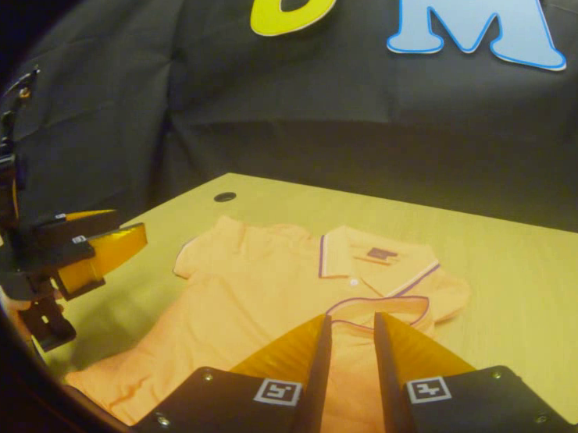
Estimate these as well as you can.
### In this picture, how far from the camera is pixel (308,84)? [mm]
498

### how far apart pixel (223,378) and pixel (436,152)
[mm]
496

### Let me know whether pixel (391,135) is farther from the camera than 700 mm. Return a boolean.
false

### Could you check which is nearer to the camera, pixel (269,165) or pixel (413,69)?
pixel (413,69)

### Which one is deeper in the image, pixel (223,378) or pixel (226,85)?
pixel (226,85)

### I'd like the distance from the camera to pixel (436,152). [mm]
403

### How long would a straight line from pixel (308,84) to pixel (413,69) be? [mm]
237

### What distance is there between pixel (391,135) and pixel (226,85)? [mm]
512

